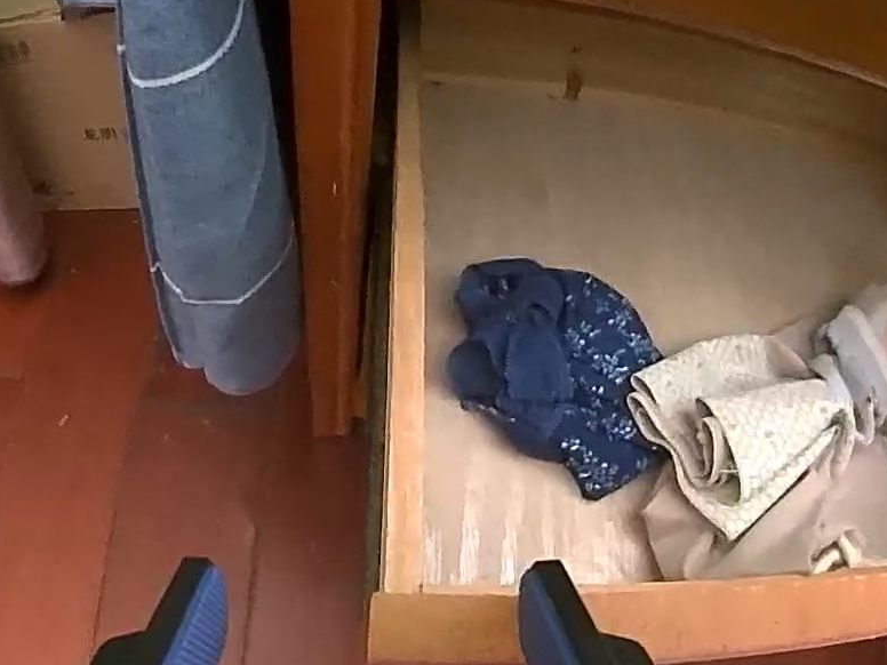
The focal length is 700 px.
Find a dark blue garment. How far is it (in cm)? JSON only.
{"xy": [550, 355], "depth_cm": 26.0}
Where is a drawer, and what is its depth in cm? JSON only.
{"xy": [734, 185], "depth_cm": 34.9}
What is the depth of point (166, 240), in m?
0.247
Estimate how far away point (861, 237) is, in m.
0.343
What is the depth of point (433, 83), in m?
0.362
